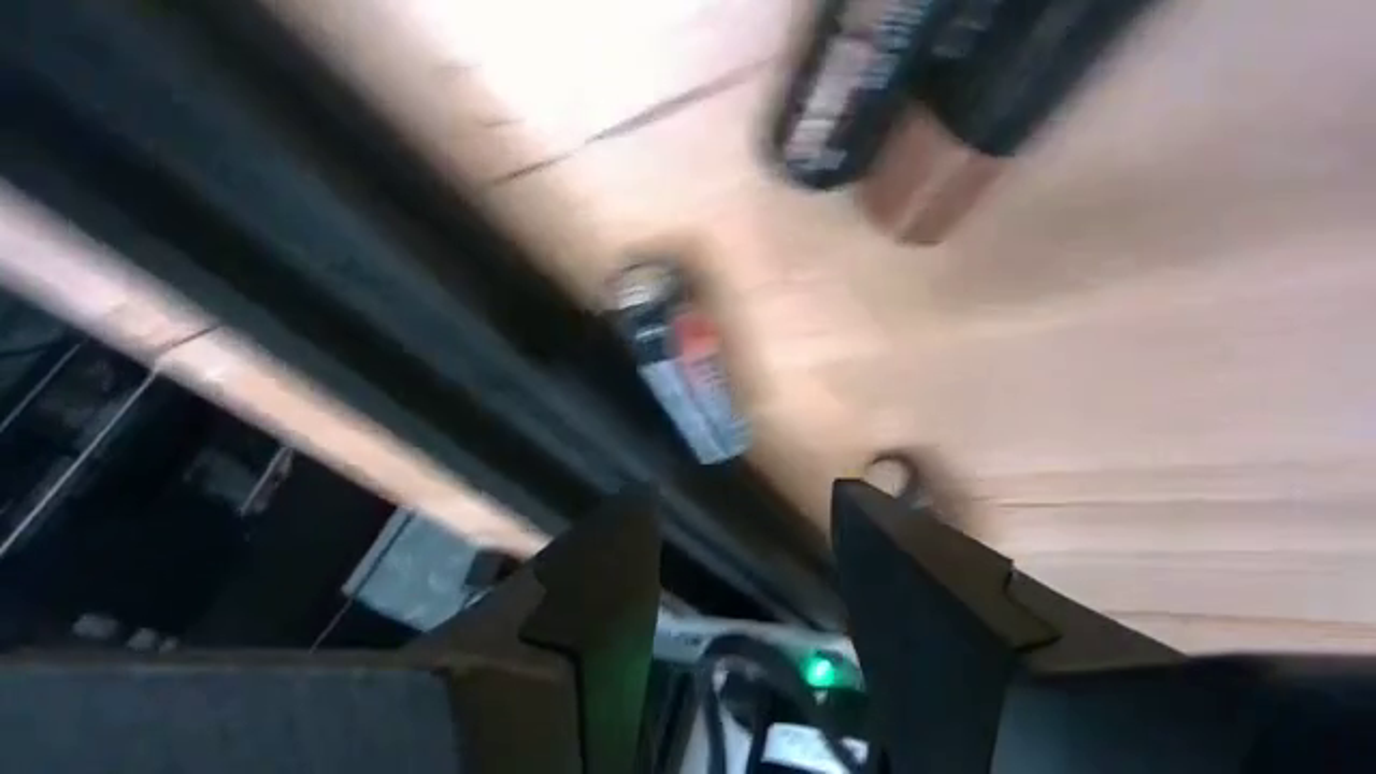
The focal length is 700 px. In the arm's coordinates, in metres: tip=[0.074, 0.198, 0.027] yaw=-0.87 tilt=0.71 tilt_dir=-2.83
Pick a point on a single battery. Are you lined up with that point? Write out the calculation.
Single battery: at (676, 360)
Spot straight below the gripper: (810, 338)
Offset right in the image: about -0.021 m
Offset up in the image: about 0.002 m
Image right, in the arm's axes = (cos(yaw), sin(yaw)) = (cos(-0.87), sin(-0.87)) = (0.645, -0.764)
Image up, in the arm's axes = (-sin(yaw), cos(yaw)) = (0.764, 0.645)
Move = offset right * image right + offset up * image up = -0.021 * (0.645, -0.764) + 0.002 * (0.764, 0.645) = (-0.012, 0.017) m
New position = tip + move = (0.074, 0.198) + (-0.012, 0.017) = (0.062, 0.215) m
Distance to move = sqrt((-0.012)^2 + 0.017^2) = 0.021 m
Lined up (within 0.02 m)? 0.021 >= 0.02, so no
